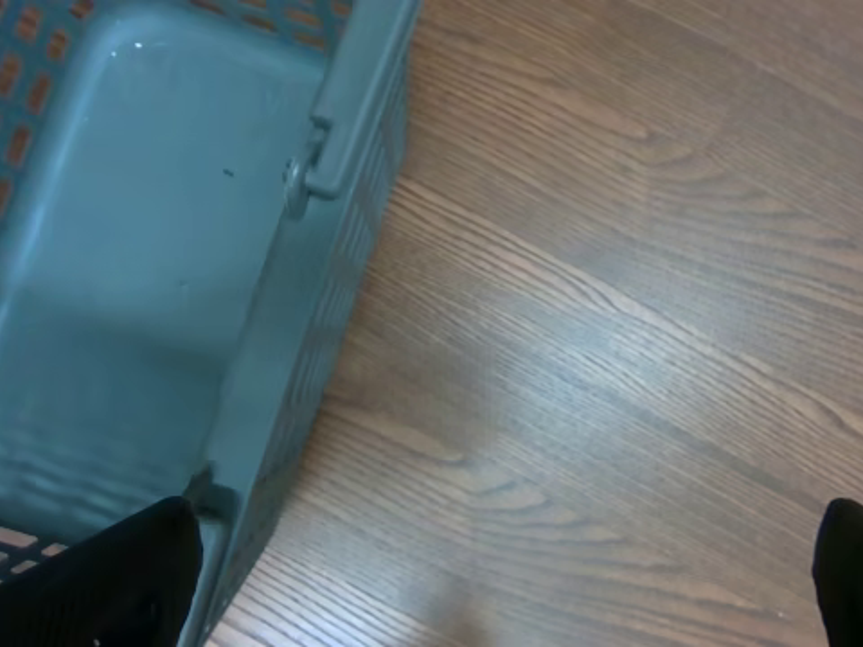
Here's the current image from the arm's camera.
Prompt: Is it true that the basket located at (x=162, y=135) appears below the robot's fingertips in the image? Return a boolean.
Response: false

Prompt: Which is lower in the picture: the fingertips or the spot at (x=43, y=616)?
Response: the spot at (x=43, y=616)

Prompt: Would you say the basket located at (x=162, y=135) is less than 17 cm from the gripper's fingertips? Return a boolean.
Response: false

